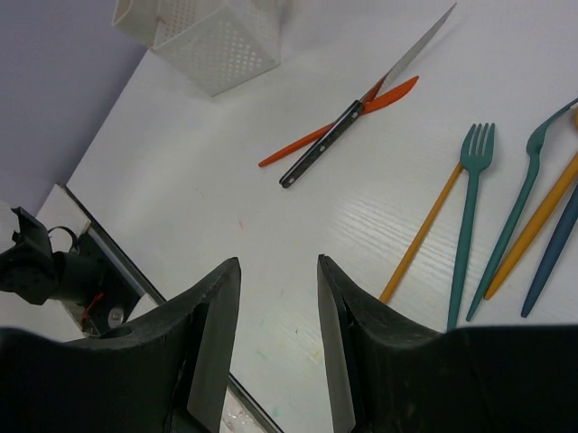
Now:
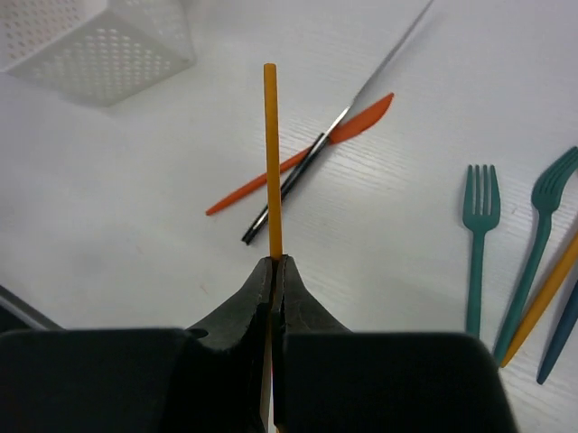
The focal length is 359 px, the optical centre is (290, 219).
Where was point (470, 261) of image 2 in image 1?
[466, 200]
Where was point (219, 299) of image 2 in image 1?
[251, 232]
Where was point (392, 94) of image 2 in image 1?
[417, 76]
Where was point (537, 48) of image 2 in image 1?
[539, 36]
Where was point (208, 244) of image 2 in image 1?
[254, 190]
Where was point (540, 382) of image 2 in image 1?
[524, 315]
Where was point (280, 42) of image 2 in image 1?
[341, 48]
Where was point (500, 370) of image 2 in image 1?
[485, 303]
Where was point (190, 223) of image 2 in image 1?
[245, 174]
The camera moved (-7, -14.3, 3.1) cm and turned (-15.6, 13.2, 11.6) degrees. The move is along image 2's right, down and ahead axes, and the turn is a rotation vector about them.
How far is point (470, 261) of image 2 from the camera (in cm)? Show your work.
In image 1: (466, 200)
Lens distortion: small
Corrected for the turn = (466, 200) rotated by (15.6, -13.2, -11.6) degrees = (363, 77)
Shift in y = 77 - 261 = -184 px
Pixels from centre = 77 - 219 = -142 px
Depth = (focal length · move down - pixels from centre · move ahead) / shift = (359 · (-14.3) - (-142) · 3.1) / (-184) = (-5133.7 - (-440.2)) / (-184) = -4693.5 / (-184) = 25.5 cm
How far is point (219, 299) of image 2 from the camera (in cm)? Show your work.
In image 1: (251, 232)
Lens distortion: small
Corrected for the turn = (251, 232) rotated by (15.6, -13.2, -11.6) degrees = (155, 148)
Shift in y = 148 - 299 = -151 px
Pixels from centre = 148 - 219 = -71 px
Depth = (focal length · move down - pixels from centre · move ahead) / shift = (359 · (-14.3) - (-71) · 3.1) / (-151) = (-5133.7 - (-220.1)) / (-151) = -4913.6 / (-151) = 32.5 cm
